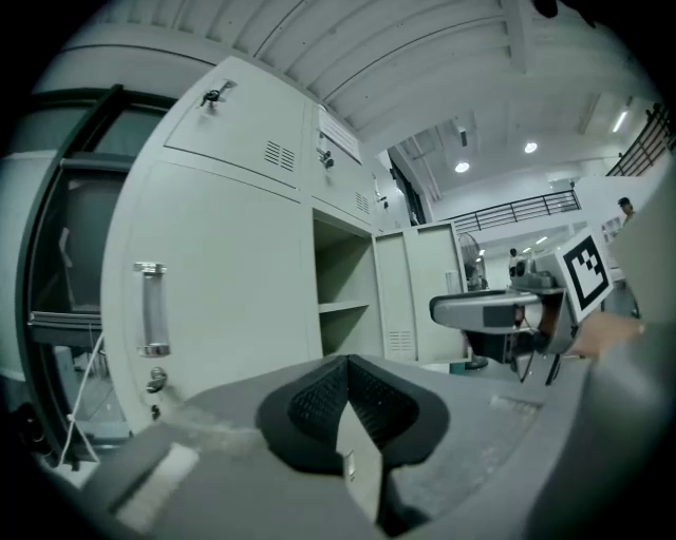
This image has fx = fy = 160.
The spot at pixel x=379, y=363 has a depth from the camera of 3.8 in.
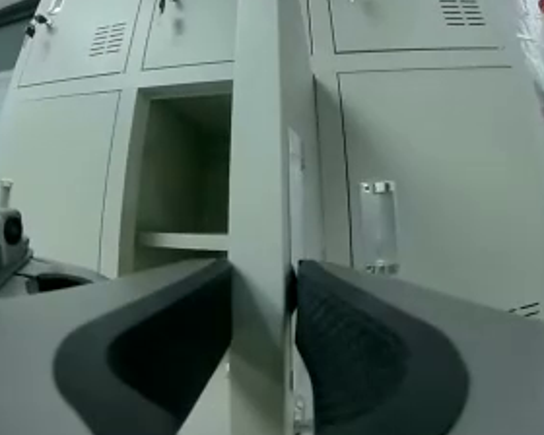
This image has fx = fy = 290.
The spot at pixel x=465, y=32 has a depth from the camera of 12.6 in.
